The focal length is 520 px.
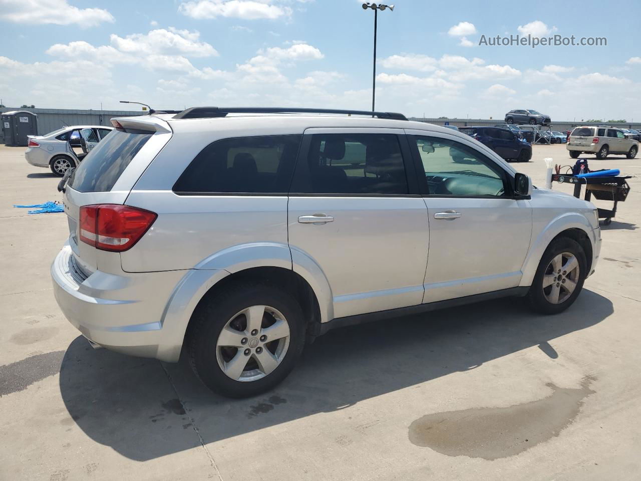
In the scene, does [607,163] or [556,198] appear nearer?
[556,198]

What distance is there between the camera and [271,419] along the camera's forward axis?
320 centimetres

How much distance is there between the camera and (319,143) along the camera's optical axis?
11.7 feet

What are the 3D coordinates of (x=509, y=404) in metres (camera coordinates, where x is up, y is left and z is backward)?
(-1.08, -1.25, -3.42)

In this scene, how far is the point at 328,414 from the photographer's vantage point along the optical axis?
3271 millimetres

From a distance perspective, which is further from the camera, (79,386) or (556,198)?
(556,198)

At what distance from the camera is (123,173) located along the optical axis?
3.05 meters

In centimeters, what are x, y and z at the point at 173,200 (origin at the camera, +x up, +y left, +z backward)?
(23, 85, -301)

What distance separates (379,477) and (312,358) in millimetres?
1446

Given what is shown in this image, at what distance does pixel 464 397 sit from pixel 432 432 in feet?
1.67

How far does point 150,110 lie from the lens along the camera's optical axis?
158 inches

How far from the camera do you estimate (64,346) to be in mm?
4164

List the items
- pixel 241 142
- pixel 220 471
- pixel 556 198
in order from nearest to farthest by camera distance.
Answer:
pixel 220 471 → pixel 241 142 → pixel 556 198

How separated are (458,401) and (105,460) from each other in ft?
7.13

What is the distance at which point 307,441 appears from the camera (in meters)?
2.99

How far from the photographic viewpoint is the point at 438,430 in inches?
123

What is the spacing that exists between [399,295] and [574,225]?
2.07 meters

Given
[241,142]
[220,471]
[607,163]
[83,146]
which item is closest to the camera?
[220,471]

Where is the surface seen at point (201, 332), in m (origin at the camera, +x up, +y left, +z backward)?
(-0.56, 0.72, -3.12)

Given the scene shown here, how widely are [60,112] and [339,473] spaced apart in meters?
49.8

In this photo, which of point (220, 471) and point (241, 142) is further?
point (241, 142)

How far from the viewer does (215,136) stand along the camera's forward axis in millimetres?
3225

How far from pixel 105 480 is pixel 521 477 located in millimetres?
2135
